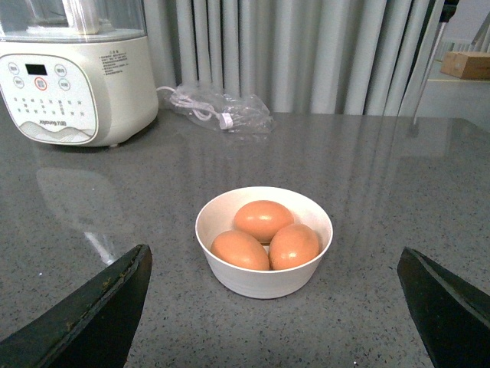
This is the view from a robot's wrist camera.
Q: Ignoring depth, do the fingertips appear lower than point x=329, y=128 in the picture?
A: yes
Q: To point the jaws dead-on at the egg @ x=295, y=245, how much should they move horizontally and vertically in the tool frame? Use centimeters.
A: right: 3.2 centimeters, down: 9.4 centimeters
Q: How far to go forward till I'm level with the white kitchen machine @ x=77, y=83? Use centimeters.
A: 36.6 centimeters
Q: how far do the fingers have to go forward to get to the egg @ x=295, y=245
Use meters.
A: 0.114 meters
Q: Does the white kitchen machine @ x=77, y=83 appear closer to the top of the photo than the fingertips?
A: yes
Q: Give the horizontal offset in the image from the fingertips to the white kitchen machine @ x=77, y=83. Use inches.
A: left: 9.7 inches
